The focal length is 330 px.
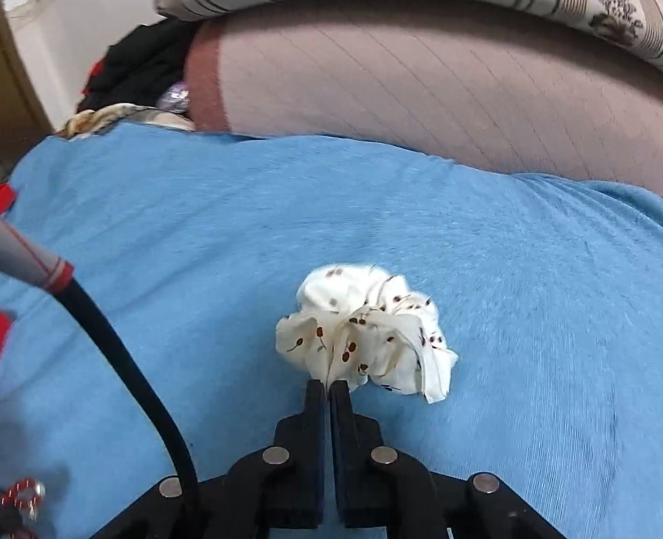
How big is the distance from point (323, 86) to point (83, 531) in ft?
1.52

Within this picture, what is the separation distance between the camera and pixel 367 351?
0.416 feet

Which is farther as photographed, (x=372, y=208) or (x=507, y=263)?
(x=372, y=208)

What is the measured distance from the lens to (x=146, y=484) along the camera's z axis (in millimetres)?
134

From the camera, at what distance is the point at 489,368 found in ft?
0.54

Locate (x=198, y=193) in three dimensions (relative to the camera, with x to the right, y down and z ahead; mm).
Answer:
(-132, -79, 306)

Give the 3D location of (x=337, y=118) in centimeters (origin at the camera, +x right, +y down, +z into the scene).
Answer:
(0.8, -18.1, 36.5)

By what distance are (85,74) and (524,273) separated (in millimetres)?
1218

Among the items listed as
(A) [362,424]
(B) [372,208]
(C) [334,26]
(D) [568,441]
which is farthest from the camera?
(C) [334,26]

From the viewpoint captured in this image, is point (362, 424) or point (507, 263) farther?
point (507, 263)

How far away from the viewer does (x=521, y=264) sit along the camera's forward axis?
0.21 metres

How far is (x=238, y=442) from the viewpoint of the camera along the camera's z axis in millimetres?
149

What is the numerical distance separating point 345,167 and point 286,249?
124 millimetres

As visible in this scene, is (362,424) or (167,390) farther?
(167,390)

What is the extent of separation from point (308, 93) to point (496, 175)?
9.12 inches

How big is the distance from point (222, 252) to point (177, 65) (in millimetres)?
454

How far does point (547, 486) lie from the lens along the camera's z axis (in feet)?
0.38

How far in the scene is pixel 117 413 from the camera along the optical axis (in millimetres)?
163

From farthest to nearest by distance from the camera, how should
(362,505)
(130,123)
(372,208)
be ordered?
(130,123)
(372,208)
(362,505)

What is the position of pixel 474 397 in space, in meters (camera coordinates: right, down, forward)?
(0.078, 0.067, 0.156)

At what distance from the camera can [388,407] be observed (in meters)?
0.16

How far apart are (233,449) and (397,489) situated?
4.60 inches

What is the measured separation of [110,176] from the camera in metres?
0.36
